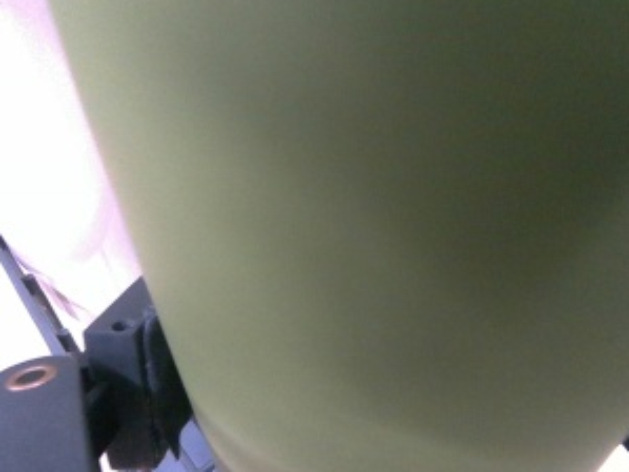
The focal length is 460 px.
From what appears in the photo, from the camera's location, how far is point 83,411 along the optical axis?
0.196 ft

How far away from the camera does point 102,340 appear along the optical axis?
6.8 cm

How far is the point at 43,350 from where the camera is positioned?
0.238 m

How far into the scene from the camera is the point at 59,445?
0.054m

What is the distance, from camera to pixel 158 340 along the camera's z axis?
7.4 cm

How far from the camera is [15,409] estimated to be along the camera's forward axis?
0.193 feet

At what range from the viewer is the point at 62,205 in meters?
0.102
